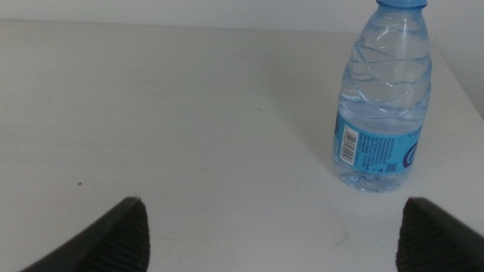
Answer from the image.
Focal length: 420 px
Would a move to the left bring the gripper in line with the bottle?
no
